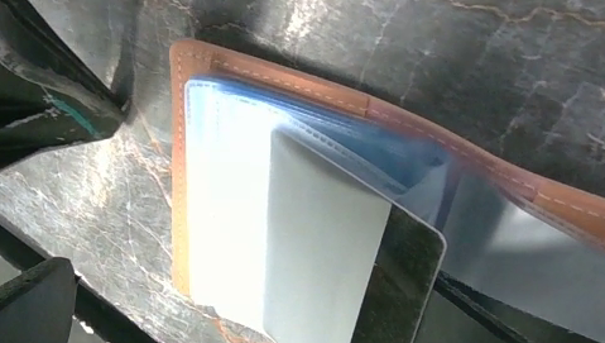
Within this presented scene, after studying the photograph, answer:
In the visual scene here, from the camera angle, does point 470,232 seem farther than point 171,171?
No

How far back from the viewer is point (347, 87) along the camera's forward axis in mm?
143

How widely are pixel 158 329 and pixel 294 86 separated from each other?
0.148 metres

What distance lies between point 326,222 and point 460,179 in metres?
0.034

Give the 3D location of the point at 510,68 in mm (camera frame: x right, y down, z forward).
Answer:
(44, -22, 124)

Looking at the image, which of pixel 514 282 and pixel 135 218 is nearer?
pixel 514 282

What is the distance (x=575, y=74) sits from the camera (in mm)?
119

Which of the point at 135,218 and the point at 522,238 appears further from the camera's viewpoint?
the point at 135,218

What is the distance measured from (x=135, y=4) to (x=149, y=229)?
0.289 ft

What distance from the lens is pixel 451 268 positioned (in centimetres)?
14.2

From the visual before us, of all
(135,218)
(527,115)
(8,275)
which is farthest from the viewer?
(8,275)

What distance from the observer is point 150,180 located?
0.641 feet

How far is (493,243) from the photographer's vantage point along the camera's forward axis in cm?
13.7

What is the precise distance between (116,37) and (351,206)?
0.095 m

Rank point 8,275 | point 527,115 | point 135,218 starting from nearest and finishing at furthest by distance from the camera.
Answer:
point 527,115
point 135,218
point 8,275

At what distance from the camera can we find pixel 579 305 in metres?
0.134

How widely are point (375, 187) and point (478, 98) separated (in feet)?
0.100

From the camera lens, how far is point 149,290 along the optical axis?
231 millimetres

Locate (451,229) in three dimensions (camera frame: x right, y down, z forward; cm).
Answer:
(3.6, 1.5, 14.0)

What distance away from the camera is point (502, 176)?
0.134 metres

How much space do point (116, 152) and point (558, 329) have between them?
6.08 inches

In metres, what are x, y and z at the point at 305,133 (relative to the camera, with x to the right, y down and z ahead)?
(0.000, -0.010, 0.144)

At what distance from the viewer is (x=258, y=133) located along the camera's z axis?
0.497 feet
